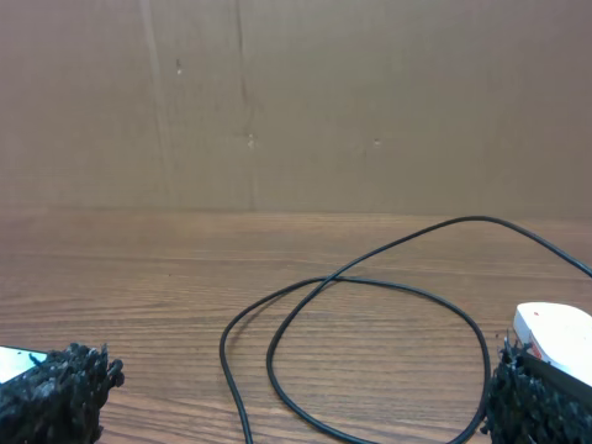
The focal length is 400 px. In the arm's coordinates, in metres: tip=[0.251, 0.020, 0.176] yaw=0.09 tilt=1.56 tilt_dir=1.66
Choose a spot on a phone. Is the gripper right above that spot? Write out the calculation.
Phone: at (1, 363)
Where the gripper would land: below the picture
Offset right in the picture: about -0.277 m
Offset up in the picture: about 0.193 m
Picture right, in the arm's axes = (cos(yaw), sin(yaw)) = (cos(0.09), sin(0.09)) = (0.996, 0.090)
Picture up, in the arm's axes = (-sin(yaw), cos(yaw)) = (-0.090, 0.996)
Move = offset right * picture right + offset up * picture up = -0.277 * (0.996, 0.090) + 0.193 * (-0.090, 0.996) = (-0.293, 0.167) m
New position = tip + move = (0.251, 0.020) + (-0.293, 0.167) = (-0.042, 0.187) m
Length of the move = sqrt((-0.293)^2 + 0.167^2) = 0.337 m
Lined up (within 0.02 m)? 0.337 >= 0.02, so no
